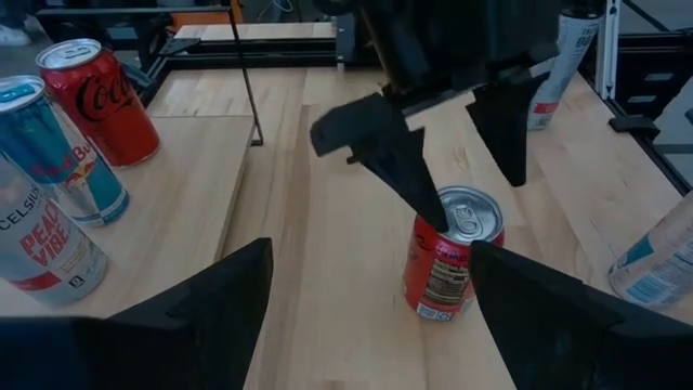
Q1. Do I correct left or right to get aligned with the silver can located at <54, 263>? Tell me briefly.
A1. Left, I think.

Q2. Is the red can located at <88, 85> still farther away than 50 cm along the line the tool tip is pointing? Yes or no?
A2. No.

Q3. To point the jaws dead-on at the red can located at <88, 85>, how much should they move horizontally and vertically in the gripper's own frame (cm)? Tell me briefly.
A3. Shift 25.3 cm left and 4.5 cm up.

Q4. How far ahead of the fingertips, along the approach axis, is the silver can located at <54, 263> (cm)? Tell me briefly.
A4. Roughly 13.0 cm ahead of the tips.

